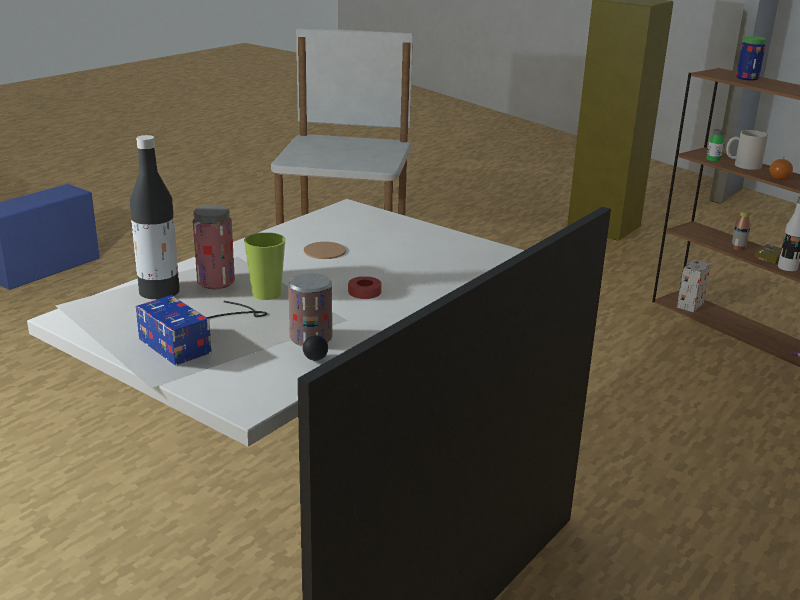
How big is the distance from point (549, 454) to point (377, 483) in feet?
2.135

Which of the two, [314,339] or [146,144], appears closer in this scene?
[314,339]

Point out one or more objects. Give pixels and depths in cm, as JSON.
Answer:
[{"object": "coaster", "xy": [324, 250], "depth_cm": 198.1}]

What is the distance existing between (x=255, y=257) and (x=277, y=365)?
0.267 meters

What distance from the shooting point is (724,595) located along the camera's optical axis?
1.996 m

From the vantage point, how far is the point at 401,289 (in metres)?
1.822

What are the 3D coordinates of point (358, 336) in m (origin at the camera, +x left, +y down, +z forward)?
(0.073, 0.064, 1.638)

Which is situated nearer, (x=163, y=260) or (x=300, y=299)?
(x=300, y=299)

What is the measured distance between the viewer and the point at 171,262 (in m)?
1.737

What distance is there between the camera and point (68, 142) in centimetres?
493.9

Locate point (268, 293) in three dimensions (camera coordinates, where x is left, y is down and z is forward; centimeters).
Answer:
(24.8, -1.2, 175.4)

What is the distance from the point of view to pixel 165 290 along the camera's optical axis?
1748 millimetres

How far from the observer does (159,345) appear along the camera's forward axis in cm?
154.9

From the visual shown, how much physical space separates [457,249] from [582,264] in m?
0.298

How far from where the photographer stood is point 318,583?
138.4cm

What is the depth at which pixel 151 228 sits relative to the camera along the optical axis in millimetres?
1689

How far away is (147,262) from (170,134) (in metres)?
3.607
